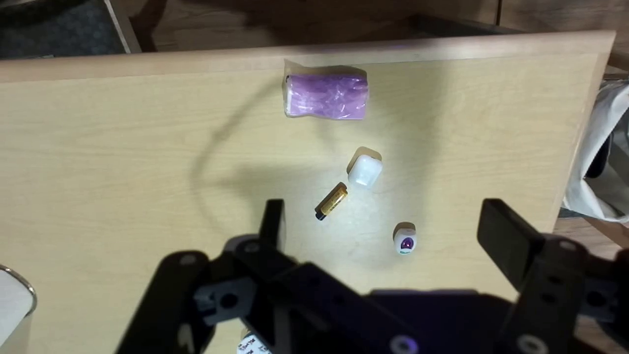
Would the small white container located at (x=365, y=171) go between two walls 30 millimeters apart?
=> nope
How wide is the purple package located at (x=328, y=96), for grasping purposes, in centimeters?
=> 5.8
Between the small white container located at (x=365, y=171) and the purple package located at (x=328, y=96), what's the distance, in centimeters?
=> 13.6
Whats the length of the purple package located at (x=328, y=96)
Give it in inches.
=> 4.5
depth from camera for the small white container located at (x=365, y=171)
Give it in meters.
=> 0.562
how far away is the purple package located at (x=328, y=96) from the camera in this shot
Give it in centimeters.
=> 49.4
